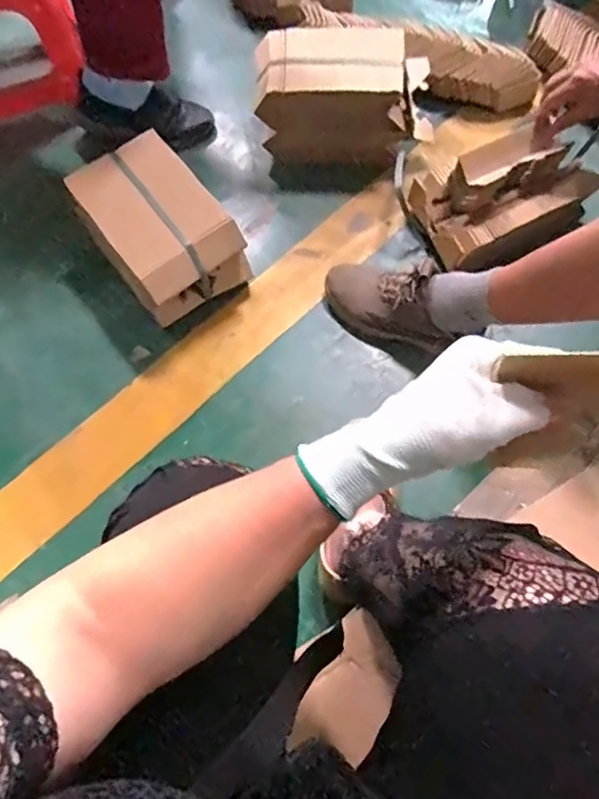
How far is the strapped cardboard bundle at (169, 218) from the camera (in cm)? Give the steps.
Edges: (107, 154), (211, 298)
Real size ≈ 26.8 cm
Apparent size = √((211 − 107)² + (298 − 154)²) = 178 px
Focal length ≈ 550 px
Depth = focal length × real size / apparent size = 550 × 26.8 / 178 = 82.8 cm
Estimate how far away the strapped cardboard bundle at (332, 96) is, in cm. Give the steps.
Edges: (256, 71), (429, 71)
Real size ≈ 30.2 cm
Apparent size = 429 − 256 = 173 px
Depth = focal length × real size / apparent size = 550 × 30.2 / 173 = 96.0 cm
